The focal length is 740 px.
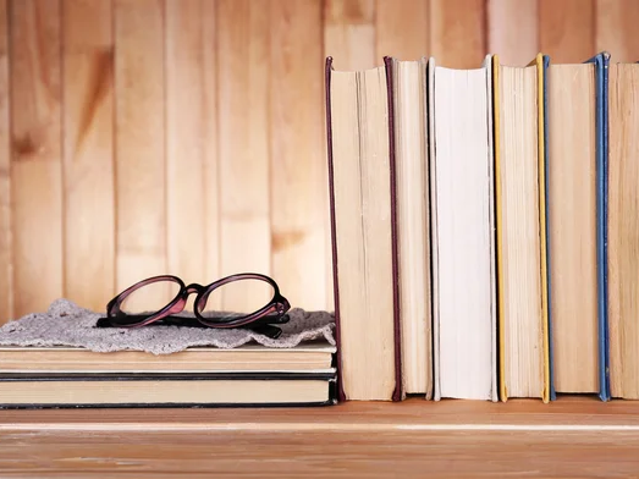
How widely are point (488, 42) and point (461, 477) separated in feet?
2.85

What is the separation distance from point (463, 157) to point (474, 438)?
0.21 meters

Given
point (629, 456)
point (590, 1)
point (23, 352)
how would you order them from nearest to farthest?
point (629, 456)
point (23, 352)
point (590, 1)

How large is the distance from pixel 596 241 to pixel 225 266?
2.30ft

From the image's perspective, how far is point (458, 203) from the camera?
1.90 feet

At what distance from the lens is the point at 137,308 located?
1188 mm

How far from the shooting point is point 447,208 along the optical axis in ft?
1.90

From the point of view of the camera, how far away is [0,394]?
22.5 inches

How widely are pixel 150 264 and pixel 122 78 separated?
296mm

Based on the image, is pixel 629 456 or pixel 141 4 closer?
pixel 629 456

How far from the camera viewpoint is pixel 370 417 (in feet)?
1.77

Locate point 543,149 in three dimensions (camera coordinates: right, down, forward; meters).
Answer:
(0.17, -0.07, 0.57)

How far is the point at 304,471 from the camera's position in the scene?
440mm

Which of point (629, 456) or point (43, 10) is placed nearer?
point (629, 456)

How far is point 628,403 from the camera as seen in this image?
572mm

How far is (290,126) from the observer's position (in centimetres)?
116

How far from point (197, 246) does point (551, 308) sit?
0.70 metres

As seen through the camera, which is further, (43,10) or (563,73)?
(43,10)

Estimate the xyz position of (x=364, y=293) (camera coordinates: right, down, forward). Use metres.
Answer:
(0.04, 0.04, 0.58)

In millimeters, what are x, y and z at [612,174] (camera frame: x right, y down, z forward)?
(228, -51, 574)

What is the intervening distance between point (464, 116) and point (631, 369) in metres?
0.24

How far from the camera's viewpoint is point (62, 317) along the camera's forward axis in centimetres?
71

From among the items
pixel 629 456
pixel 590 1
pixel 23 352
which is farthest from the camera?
pixel 590 1
